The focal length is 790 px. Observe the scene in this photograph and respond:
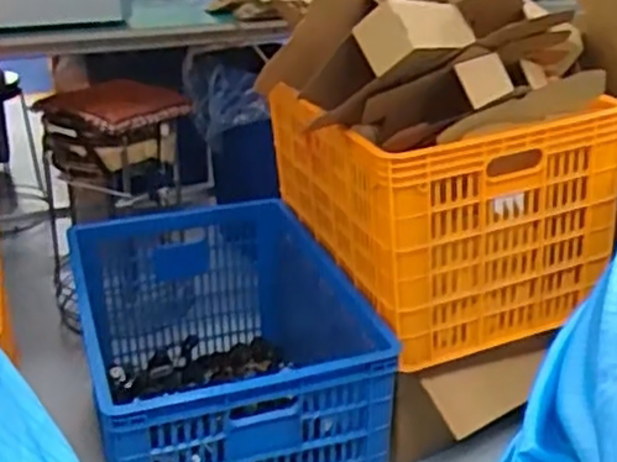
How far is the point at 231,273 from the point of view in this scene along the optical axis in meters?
1.846

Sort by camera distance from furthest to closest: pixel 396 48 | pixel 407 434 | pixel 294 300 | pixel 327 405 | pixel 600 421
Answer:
pixel 294 300 → pixel 407 434 → pixel 327 405 → pixel 396 48 → pixel 600 421

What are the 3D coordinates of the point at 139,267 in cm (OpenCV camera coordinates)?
(-39.4, 8.5, 186.9)

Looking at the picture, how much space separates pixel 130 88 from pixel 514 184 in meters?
1.101

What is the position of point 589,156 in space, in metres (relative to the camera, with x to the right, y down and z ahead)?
(0.469, -0.125, 1.311)

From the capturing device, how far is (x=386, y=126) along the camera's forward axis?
55.22 inches

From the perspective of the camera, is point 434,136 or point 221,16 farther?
point 221,16

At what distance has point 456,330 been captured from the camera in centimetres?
135.6

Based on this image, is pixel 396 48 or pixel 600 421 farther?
pixel 396 48

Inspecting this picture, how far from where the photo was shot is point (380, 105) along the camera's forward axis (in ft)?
4.392

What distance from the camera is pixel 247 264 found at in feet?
6.019

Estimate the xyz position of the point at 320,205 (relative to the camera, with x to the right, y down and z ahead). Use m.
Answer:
(0.025, -0.052, 1.618)

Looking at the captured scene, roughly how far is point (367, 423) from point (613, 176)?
59.0 cm

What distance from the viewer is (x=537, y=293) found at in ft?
4.537

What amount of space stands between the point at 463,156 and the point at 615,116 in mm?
282

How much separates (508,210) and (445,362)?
11.87 inches

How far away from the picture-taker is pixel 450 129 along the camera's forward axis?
1210mm

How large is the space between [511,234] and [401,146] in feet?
0.839

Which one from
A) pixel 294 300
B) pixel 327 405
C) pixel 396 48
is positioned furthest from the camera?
pixel 294 300

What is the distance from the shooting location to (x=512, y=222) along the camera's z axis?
1.314 m

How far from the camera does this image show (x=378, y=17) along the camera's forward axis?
113.7 centimetres

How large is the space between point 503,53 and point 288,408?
674 mm

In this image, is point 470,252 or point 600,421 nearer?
point 600,421
